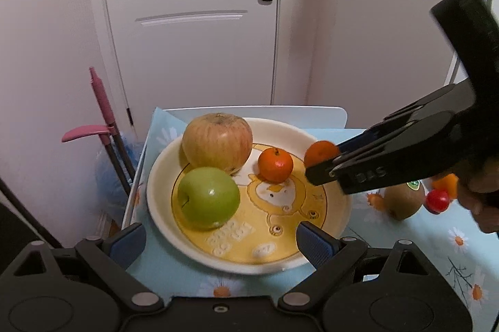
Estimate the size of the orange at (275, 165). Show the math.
Physical span ≈ 3.8 cm
Edges: (275, 147), (275, 183)
Apparent span = 183 − 147 = 36 px
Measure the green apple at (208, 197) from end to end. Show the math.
Physical span ≈ 5.4 cm
Edges: (187, 172), (227, 220)
Apparent span = √((227 − 187)² + (220 − 172)²) = 62 px
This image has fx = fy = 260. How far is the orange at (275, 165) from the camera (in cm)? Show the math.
Depth = focal length × physical span ÷ apparent span = 260 × 3.8 ÷ 36 = 27.4 cm
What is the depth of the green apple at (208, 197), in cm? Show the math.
Depth = focal length × physical span ÷ apparent span = 260 × 5.4 ÷ 62 = 22.6 cm
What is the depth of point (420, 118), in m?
0.13
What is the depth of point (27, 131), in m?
0.59
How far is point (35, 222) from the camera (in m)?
0.37
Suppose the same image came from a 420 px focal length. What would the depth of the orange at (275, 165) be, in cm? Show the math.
Depth = focal length × physical span ÷ apparent span = 420 × 3.8 ÷ 36 = 44.3 cm
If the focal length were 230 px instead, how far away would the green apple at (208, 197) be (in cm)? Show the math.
Depth = focal length × physical span ÷ apparent span = 230 × 5.4 ÷ 62 = 20.0 cm
